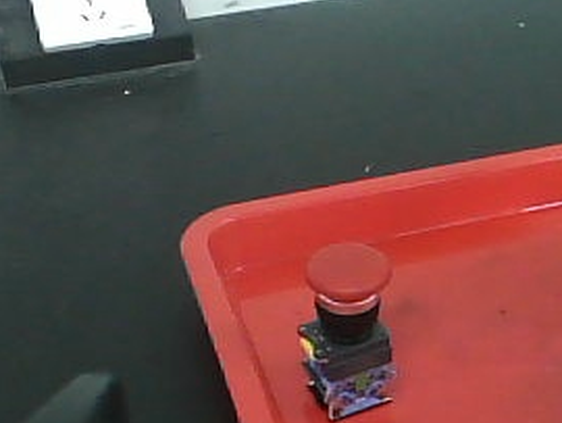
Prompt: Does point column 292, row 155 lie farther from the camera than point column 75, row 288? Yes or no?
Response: yes

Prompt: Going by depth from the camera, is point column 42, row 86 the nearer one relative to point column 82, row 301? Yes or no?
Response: no

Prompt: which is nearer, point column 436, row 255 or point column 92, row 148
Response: point column 436, row 255

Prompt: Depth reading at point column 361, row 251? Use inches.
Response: 18.3 inches

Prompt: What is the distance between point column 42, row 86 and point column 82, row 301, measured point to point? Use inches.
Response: 11.5 inches

